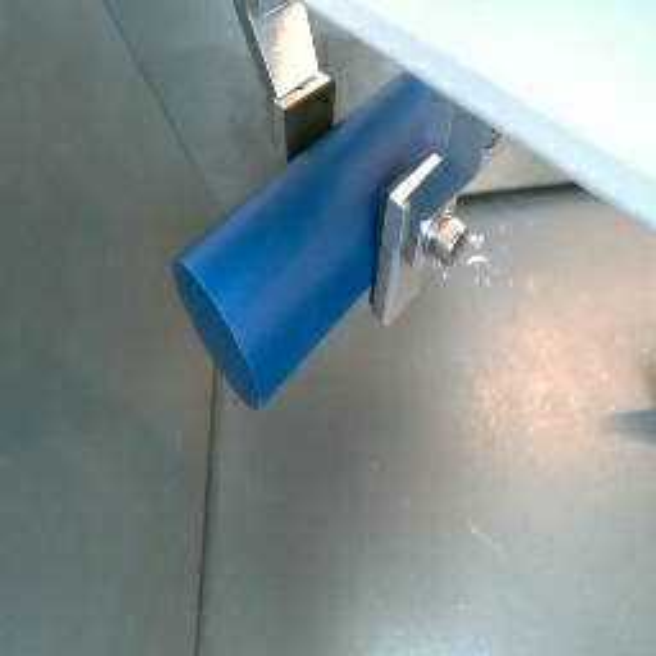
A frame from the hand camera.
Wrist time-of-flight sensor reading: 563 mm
Give me the range from the camera to the smooth blue cylinder @ (290, 265). In centimeters, please. No need to be exact. Leave out the unit. 12
i need the depth for point (606, 280)
In centimeters, please. No need to be exact. Leave out the unit. 26
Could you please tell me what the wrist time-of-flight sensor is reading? 563 mm
camera to point (424, 147) distance pls
In centimeters, please. No need to be exact. Leave out the unit. 15
In this image, which is closer: point (313, 606) or point (585, 388)? point (313, 606)
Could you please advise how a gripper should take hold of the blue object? Grip firmly around its curved sides
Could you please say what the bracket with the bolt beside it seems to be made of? Metal
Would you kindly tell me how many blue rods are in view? One
